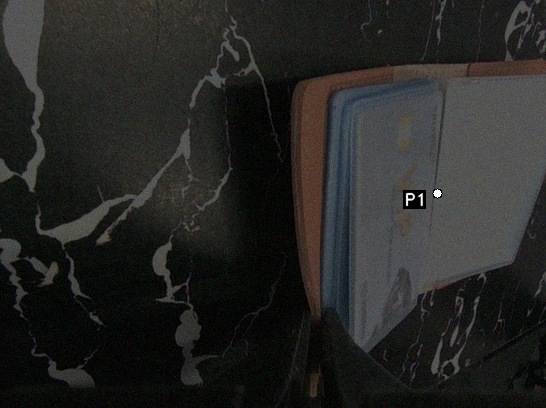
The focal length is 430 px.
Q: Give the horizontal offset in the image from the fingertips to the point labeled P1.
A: right by 4.9 centimetres
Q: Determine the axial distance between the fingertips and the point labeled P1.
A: 5.2 centimetres
